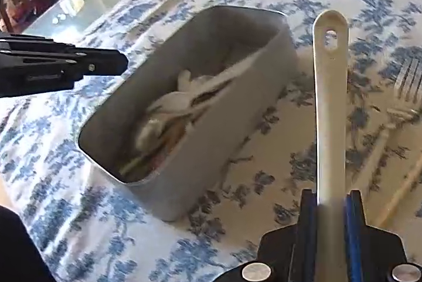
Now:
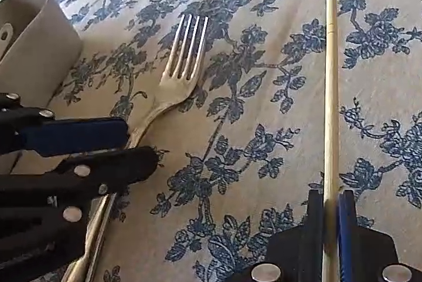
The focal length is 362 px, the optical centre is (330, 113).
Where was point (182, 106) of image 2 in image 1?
[413, 121]
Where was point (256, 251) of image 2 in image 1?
out of view
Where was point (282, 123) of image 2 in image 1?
out of view
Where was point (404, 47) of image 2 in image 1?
out of view
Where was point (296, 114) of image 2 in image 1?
out of view
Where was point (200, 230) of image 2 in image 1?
out of view
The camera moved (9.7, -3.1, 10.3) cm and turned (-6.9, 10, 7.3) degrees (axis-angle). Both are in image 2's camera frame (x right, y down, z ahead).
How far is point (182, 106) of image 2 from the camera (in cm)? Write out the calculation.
Same point in image 1: (413, 121)
Lens distortion: too large to triangulate
Depth by eye ~ 19.1 cm
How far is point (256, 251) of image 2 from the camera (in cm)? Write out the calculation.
Same point in image 1: out of view, so can't triangulate
Depth by eye ~ 14.3 cm
